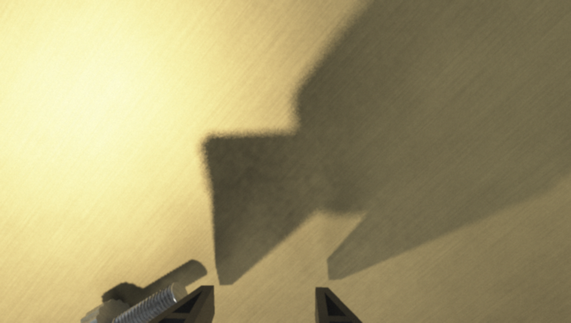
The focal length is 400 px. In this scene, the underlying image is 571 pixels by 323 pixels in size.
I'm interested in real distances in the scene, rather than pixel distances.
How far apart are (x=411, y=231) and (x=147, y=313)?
8.5 cm

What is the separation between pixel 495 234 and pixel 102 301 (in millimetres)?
131

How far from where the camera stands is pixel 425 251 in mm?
130

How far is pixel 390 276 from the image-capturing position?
134 millimetres

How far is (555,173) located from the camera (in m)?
0.120

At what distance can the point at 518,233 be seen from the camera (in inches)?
5.07

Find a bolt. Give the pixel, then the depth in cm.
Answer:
(138, 311), 12.0 cm

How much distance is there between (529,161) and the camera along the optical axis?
11.8 cm

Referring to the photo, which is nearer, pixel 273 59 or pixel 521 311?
pixel 273 59

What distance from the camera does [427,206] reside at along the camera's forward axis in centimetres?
12.3

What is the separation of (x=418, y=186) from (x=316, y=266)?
0.042 m

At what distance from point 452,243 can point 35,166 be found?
12.9 centimetres

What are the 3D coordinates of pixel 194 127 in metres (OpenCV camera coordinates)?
(-0.025, -0.009, 0.109)

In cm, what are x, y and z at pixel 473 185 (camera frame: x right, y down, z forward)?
(5.7, 0.7, 12.1)

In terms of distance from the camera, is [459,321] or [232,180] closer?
[232,180]

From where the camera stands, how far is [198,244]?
0.125 m

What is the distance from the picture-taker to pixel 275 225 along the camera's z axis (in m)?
0.123
